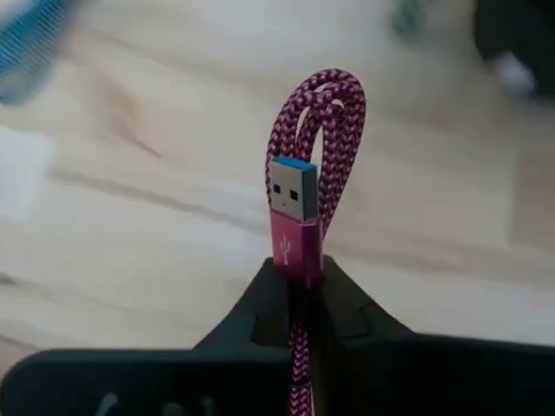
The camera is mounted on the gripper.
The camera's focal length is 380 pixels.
| the spot at pixel (512, 200) z distance from camera | 6 inches |
| the spot at pixel (197, 90) camera distance | 7 inches |
| depth of the spot at pixel (149, 317) | 6 inches |
| the spot at pixel (175, 65) or the spot at pixel (287, 264) farther away | the spot at pixel (175, 65) |
| camera range to the spot at pixel (376, 108) | 7 inches |
